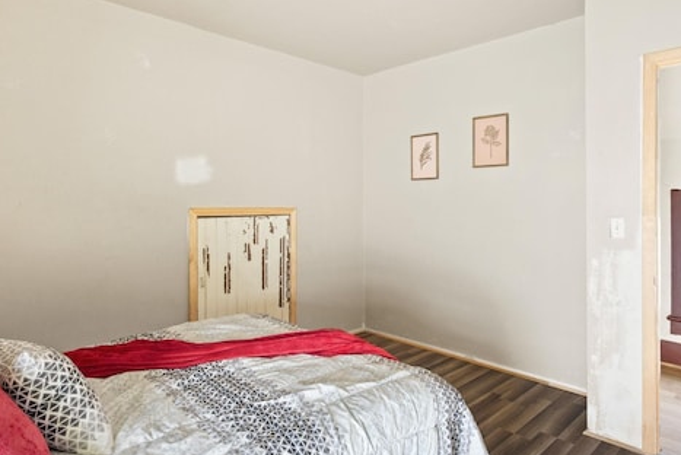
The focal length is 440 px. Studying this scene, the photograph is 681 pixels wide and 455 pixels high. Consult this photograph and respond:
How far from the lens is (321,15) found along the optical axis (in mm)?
3043

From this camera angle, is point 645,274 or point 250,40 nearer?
point 645,274

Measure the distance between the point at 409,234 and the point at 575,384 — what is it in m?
1.85

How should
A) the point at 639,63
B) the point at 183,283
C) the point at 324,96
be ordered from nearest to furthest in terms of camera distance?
the point at 639,63 → the point at 183,283 → the point at 324,96

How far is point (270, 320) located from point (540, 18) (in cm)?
277

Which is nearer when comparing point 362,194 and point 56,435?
point 56,435

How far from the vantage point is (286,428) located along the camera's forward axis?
4.88 feet

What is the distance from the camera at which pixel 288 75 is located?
3.93 metres

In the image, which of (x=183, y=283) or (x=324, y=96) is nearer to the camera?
(x=183, y=283)

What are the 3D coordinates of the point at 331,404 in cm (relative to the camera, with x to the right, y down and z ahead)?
(-2, 65, 164)

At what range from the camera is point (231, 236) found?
143 inches

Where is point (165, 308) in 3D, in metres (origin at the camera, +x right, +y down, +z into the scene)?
(-1.24, 0.58, 3.32)

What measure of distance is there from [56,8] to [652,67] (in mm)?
3479

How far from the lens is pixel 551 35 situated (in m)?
3.04

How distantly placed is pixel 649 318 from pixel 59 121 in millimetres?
3605

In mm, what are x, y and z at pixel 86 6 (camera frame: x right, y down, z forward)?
(-1599, -1413, 2925)

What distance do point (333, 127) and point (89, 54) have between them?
80.3 inches

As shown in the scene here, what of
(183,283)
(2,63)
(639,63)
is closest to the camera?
(639,63)

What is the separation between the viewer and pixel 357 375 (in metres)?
1.88

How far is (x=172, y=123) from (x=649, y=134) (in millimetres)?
3087

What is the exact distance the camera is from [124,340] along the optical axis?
247cm

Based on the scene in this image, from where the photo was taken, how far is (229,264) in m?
3.60

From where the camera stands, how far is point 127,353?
2.19 meters
